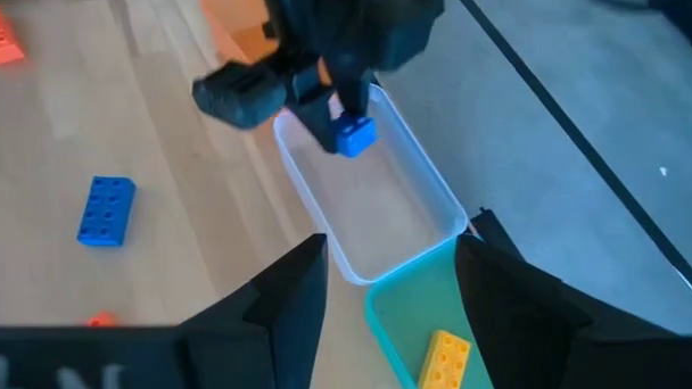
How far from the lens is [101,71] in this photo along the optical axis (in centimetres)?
43.1

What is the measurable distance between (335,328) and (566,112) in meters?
1.672

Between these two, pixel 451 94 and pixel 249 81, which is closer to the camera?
pixel 249 81

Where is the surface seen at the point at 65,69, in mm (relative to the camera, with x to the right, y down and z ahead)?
(-322, -143, 424)

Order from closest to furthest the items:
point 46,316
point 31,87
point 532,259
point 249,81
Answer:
point 249,81 < point 46,316 < point 31,87 < point 532,259

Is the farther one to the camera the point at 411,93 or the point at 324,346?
the point at 411,93

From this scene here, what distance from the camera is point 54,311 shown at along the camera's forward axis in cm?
32.7

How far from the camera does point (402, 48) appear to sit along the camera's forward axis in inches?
8.69

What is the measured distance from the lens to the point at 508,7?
1823 mm

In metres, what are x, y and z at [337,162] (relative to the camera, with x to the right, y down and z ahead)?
(-0.009, -0.038, 0.429)

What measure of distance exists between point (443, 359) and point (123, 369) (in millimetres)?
353

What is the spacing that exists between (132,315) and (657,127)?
2.157 m

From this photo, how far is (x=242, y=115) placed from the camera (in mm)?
201

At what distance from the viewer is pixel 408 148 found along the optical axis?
41.3cm

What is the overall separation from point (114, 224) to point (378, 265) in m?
0.259

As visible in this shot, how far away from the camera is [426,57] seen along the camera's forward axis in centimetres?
159.4

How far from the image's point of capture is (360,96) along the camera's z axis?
0.933 ft
